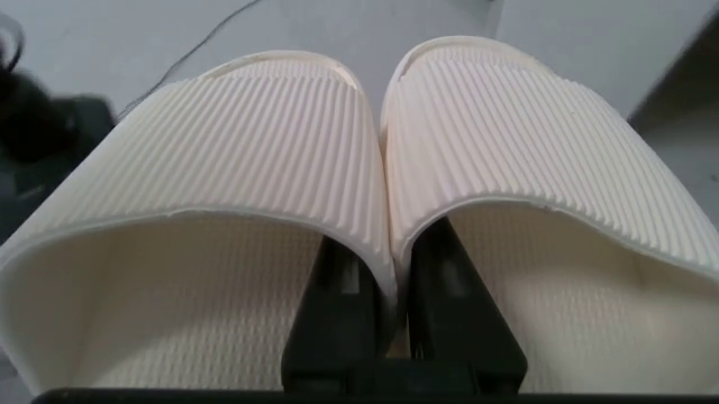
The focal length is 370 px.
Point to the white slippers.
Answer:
(258,134)

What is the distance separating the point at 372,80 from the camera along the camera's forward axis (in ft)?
2.57

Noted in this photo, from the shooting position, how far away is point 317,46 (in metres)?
0.86

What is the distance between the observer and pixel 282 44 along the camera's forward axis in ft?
2.92
